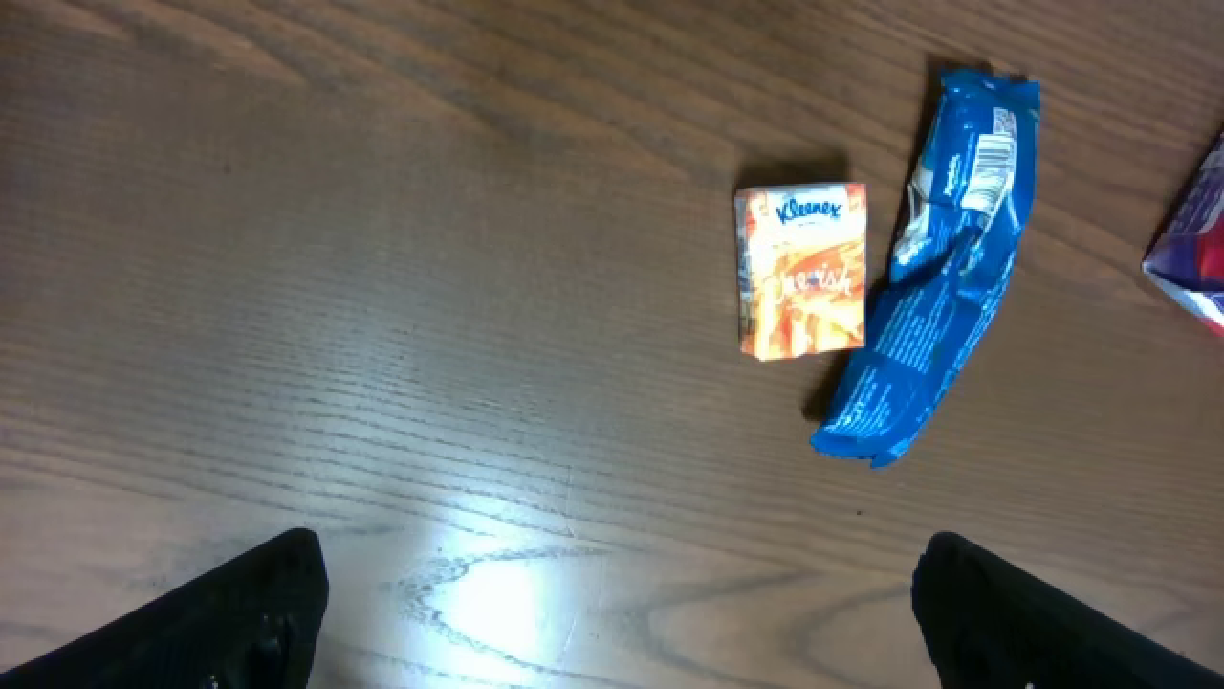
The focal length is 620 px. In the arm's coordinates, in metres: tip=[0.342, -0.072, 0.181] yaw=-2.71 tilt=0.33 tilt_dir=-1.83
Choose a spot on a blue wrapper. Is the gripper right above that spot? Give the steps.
Blue wrapper: at (976, 175)
Spot straight below the gripper: (521, 337)
Offset right in the picture ≈ 0.199 m
Offset up in the picture ≈ 0.073 m
Picture right, in the arm's axes = (cos(yaw), sin(yaw)) = (cos(-2.71), sin(-2.71)) = (-0.908, -0.418)
Picture up, in the arm's axes = (-sin(yaw), cos(yaw)) = (0.418, -0.908)
Move = offset right × picture right + offset up × picture up = 0.199 × (-0.908, -0.418) + 0.073 × (0.418, -0.908) = (-0.150, -0.149) m
Goal = tip + move = (0.342, -0.072) + (-0.150, -0.149) = (0.192, -0.221) m
Distance to move = √((-0.150)² + (-0.149)²) = 0.211 m
Lined up (within 0.02 m)? 0.211 ≥ 0.02, so no
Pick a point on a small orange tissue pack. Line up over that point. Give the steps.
Small orange tissue pack: at (800, 222)
Spot straight below the gripper: (521, 337)
Offset right in the picture ≈ 0.115 m
Offset up in the picture ≈ 0.052 m
Picture right, in the arm's axes = (cos(yaw), sin(yaw)) = (cos(-2.71), sin(-2.71)) = (-0.908, -0.418)
Picture up, in the arm's axes = (-sin(yaw), cos(yaw)) = (0.418, -0.908)
Move = offset right × picture right + offset up × picture up = 0.115 × (-0.908, -0.418) + 0.052 × (0.418, -0.908) = (-0.083, -0.095) m
Goal = tip + move = (0.342, -0.072) + (-0.083, -0.095) = (0.259, -0.167) m
Distance to move = √((-0.083)² + (-0.095)²) = 0.126 m
Lined up before the move (within 0.02 m)? 0.126 ≥ 0.02, so no
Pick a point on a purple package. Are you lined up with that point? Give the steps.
Purple package: at (1182, 265)
Spot straight below the gripper: (521, 337)
Offset right in the picture ≈ 0.340 m
Offset up in the picture ≈ 0.031 m
Picture right, in the arm's axes = (cos(yaw), sin(yaw)) = (cos(-2.71), sin(-2.71)) = (-0.908, -0.418)
Picture up, in the arm's axes = (-sin(yaw), cos(yaw)) = (0.418, -0.908)
Move = offset right × picture right + offset up × picture up = 0.340 × (-0.908, -0.418) + 0.031 × (0.418, -0.908) = (-0.296, -0.170) m
Goal = tip + move = (0.342, -0.072) + (-0.296, -0.170) = (0.046, -0.242) m
Distance to move = √((-0.296)² + (-0.170)²) = 0.341 m
Lined up (within 0.02 m)? 0.341 ≥ 0.02, so no
